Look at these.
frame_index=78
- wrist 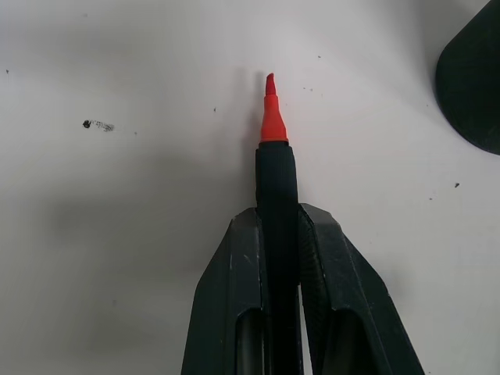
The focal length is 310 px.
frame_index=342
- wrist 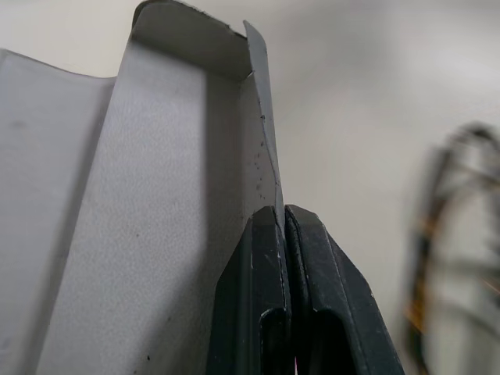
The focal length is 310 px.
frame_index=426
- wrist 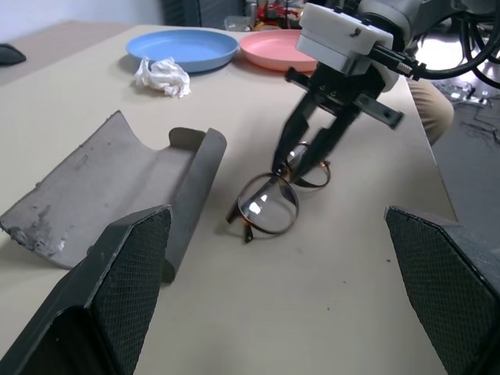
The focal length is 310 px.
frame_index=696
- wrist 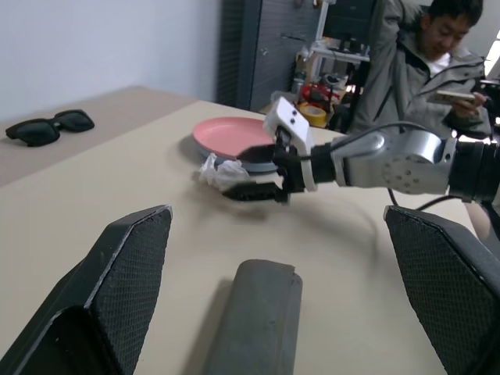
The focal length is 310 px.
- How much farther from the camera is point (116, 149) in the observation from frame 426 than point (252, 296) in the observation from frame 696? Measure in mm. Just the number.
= 41
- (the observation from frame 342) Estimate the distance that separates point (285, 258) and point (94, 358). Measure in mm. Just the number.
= 53
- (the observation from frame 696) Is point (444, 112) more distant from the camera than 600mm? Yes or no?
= Yes
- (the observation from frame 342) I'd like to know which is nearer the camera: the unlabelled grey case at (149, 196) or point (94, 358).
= point (94, 358)
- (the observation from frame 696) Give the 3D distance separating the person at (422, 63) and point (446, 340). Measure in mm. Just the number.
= 1365
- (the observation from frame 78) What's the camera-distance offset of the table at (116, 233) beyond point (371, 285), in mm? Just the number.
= 29
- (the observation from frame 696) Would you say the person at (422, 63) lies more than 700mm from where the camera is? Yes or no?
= Yes
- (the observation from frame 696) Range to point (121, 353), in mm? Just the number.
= 65
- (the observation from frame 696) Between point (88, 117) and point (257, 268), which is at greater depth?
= point (88, 117)
